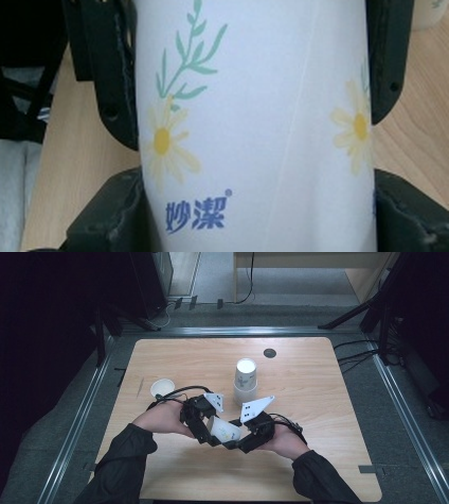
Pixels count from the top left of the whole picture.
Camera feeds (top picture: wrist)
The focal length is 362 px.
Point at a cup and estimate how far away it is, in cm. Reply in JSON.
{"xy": [262, 141], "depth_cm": 6.8}
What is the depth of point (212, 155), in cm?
6.9
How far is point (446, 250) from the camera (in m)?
0.07
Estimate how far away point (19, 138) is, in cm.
33.4
